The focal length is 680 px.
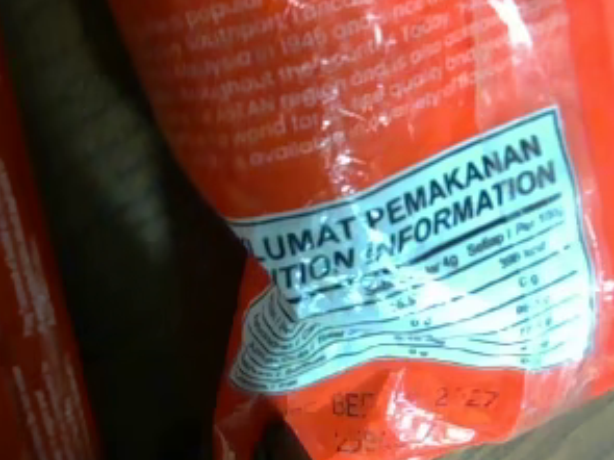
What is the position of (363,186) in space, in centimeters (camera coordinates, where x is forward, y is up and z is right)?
(6.9, 0.4, 0.5)

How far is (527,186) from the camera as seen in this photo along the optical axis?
74mm

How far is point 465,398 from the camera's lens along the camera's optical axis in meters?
0.088

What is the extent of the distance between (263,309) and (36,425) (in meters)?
0.030

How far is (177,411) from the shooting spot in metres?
0.093

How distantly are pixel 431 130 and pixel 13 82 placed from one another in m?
0.046

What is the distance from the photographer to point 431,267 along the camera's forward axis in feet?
0.244

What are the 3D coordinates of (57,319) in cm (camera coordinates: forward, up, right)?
(7.7, -1.1, -2.9)

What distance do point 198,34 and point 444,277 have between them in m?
0.036

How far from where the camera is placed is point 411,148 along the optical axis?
0.069m

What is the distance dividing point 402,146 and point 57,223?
42 mm

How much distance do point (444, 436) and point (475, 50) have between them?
1.99 inches

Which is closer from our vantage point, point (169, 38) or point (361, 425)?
point (169, 38)

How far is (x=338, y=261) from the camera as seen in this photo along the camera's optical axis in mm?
71

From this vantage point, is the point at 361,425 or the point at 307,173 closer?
the point at 307,173

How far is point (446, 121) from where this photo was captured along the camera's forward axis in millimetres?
69

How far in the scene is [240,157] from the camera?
0.067 meters

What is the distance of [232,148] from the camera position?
0.218ft

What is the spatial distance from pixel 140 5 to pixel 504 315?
52 millimetres

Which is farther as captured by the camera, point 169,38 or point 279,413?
point 279,413

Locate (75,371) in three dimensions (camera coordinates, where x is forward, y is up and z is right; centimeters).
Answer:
(8.0, -1.7, -2.8)
